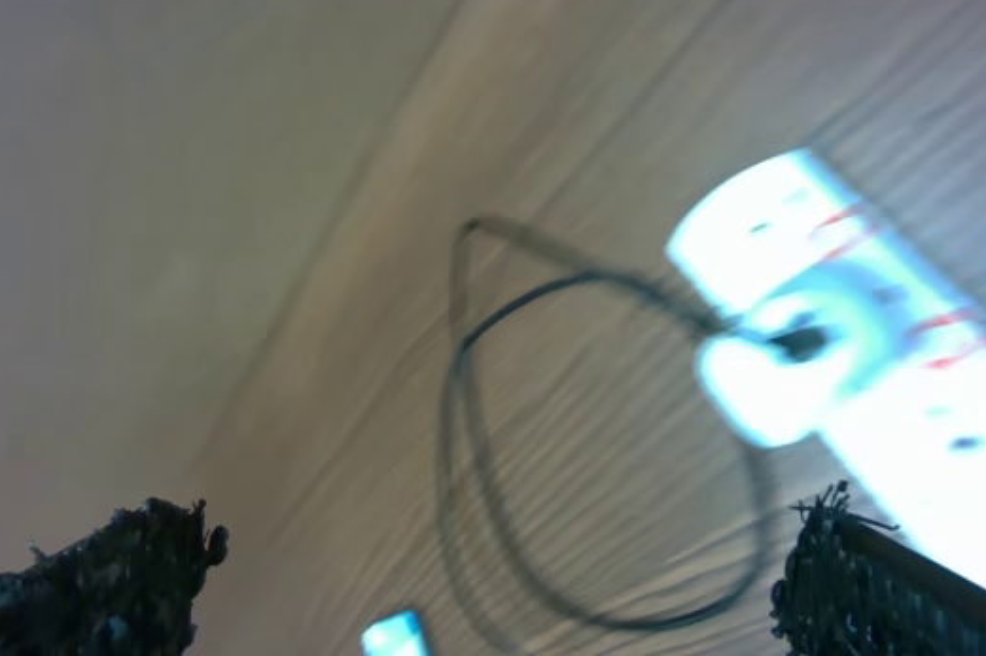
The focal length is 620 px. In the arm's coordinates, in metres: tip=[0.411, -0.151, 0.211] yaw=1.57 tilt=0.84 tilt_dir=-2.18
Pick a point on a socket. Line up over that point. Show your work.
Socket: pixel (926, 392)
Where the gripper would land: (823, 416)
Gap right in the picture ≈ 0.027 m
Gap up in the picture ≈ 0.009 m
Picture right, in the arm's axes = (cos(yaw), sin(yaw)) = (cos(1.57), sin(1.57)) = (0.001, 1.000)
Picture up, in the arm's axes = (-sin(yaw), cos(yaw)) = (-1.000, 0.001)
Move = gap right × picture right + gap up × picture up = 0.027 × (0.001, 1.000) + 0.009 × (-1.000, 0.001) = (-0.009, 0.027) m
New position = tip + move = (0.411, -0.151) + (-0.009, 0.027) = (0.402, -0.124) m
Distance to move = √((-0.009)² + 0.027²) = 0.028 m
Lined up before the move (within 0.02 m)? 0.028 ≥ 0.02, so no
